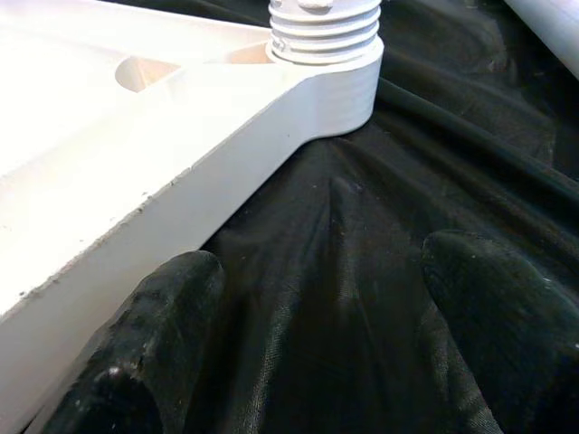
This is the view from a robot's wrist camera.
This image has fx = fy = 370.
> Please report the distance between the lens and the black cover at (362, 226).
Roughly 14.9 cm from the viewpoint.
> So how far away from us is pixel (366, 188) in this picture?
Approximately 16.5 cm.
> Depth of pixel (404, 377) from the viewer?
Depth: 10.6 cm.
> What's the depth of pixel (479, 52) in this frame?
Estimated at 25.8 cm.
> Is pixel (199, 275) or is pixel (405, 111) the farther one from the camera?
Pixel (405, 111), it's more distant.
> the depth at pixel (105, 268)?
It's roughly 9.0 cm from the lens.
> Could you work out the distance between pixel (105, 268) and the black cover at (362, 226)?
About 9.6 cm, straight-line.
